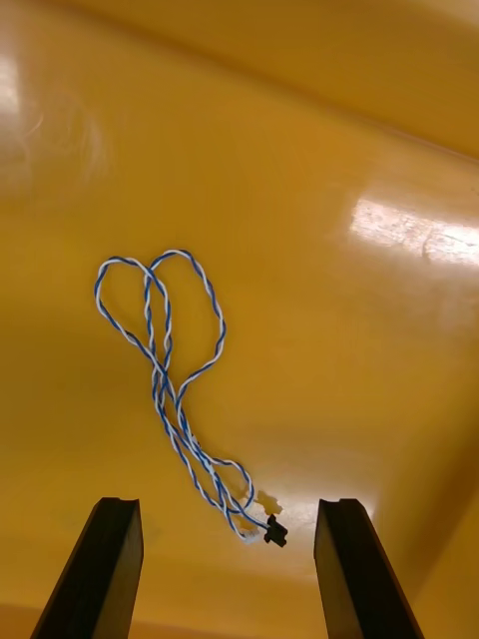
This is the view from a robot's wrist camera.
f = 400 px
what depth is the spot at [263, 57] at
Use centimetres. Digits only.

12.8

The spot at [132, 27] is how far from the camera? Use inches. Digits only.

4.9

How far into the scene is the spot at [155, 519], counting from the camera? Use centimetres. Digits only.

18.9

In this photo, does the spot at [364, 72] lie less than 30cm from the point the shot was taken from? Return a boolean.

True

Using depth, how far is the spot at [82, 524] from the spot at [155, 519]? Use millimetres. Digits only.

35

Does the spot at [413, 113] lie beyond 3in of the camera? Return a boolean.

True

